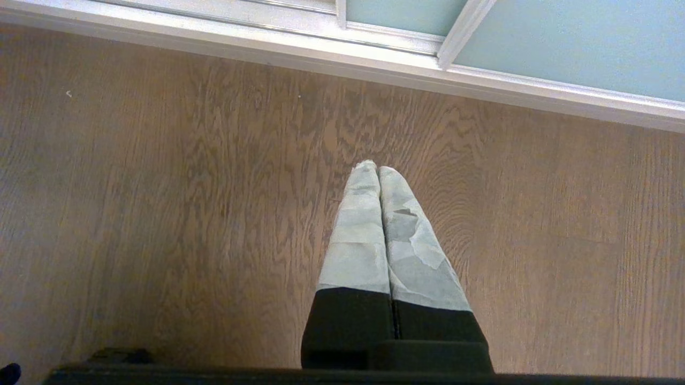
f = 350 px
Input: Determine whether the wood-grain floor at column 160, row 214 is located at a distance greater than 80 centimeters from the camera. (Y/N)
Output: N
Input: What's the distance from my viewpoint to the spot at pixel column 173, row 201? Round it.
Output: approx. 61 centimeters
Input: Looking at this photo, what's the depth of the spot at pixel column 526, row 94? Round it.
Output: approx. 58 centimeters
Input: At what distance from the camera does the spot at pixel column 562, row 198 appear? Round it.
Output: approx. 62 centimeters
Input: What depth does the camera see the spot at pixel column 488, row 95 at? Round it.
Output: approx. 60 centimeters
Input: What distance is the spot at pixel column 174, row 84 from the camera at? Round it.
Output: approx. 62 centimeters
